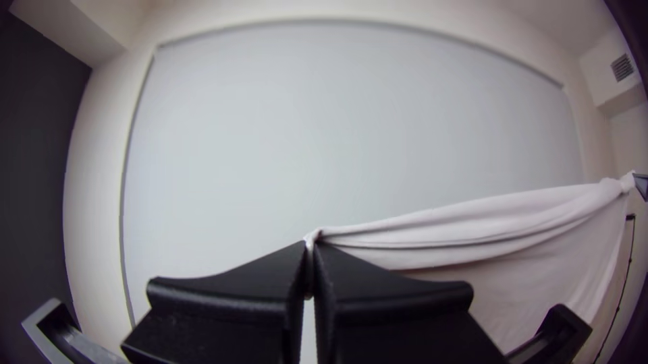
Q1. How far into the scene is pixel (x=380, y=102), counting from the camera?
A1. ~17.0 in.

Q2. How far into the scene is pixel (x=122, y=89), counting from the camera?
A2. ~20.6 in.

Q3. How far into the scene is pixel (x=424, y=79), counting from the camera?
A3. ~17.1 in.

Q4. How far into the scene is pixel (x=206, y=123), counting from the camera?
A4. ~18.1 in.

